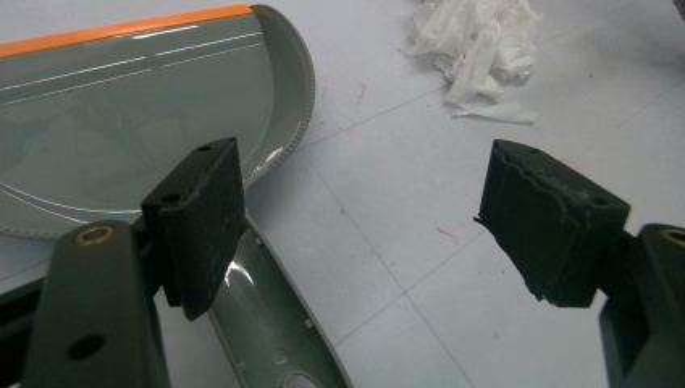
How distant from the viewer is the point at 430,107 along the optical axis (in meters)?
0.23

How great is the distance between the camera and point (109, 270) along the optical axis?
0.204ft

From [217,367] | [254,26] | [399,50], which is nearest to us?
[217,367]

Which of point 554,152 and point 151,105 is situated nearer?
point 151,105

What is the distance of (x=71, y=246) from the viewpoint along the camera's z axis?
0.221ft

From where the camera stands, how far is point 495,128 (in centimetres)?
22.9

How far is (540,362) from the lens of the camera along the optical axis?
0.16m

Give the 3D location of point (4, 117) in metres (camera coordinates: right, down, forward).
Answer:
(-0.158, -0.036, 0.163)

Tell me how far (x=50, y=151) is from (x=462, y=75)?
0.23 m

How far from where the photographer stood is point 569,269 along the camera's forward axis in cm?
7.7

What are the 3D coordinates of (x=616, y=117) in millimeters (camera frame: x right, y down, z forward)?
(208, -59, 264)

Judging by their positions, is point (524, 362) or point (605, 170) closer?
point (524, 362)

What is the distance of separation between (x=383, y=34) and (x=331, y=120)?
0.10m

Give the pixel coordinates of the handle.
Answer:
(270,332)

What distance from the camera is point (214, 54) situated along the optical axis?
0.686 feet

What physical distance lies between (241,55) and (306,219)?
115mm

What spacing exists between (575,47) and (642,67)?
66mm

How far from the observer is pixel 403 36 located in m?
0.26
